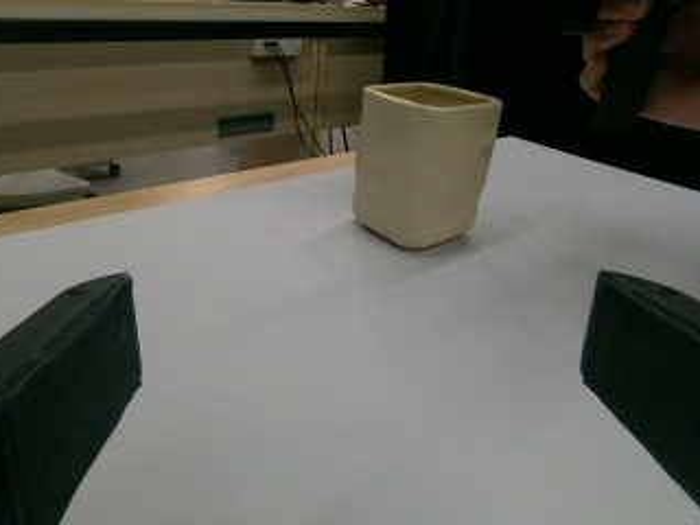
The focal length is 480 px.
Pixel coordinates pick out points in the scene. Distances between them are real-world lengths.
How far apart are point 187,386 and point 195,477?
0.170 feet

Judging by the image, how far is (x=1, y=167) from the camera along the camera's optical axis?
3.849 ft

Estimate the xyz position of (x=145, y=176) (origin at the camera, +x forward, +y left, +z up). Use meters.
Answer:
(2.033, 0.909, 0.384)

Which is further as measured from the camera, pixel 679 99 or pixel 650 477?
pixel 679 99

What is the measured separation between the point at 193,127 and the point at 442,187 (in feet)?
4.281

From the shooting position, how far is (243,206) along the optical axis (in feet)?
1.355

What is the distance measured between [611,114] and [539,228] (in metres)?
0.126

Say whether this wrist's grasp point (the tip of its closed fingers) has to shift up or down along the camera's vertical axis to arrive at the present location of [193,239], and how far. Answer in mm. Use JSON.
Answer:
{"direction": "up", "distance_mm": 25}

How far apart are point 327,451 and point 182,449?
61 mm

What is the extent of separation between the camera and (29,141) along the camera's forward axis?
3.897 feet

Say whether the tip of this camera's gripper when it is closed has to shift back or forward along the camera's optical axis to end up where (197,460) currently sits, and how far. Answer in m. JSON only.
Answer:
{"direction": "forward", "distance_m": 0.077}

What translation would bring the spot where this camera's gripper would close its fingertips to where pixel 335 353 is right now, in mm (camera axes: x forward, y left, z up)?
(144, 8, -42)

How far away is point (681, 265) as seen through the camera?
387 mm

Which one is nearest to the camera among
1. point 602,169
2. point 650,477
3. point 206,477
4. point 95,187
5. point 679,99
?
point 206,477

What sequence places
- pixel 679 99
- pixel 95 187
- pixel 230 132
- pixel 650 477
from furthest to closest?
pixel 95 187 > pixel 230 132 > pixel 679 99 > pixel 650 477

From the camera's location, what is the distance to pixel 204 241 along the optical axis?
13.87 inches

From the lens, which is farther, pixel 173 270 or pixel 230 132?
pixel 230 132

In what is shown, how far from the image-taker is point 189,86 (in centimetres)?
138.6

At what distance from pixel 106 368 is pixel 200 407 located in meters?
0.151

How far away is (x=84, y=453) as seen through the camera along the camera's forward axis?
0.230 ft

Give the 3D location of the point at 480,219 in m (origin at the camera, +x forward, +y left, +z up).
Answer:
(0.431, -0.114, 0.038)

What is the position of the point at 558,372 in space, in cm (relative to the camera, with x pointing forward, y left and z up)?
(26.3, -11.1, -5.9)

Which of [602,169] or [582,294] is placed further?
[602,169]

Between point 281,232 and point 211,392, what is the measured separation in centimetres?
17.5

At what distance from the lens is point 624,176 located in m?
0.573

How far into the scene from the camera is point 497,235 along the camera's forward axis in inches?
16.01

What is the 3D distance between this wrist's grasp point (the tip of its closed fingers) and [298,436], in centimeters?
11.9
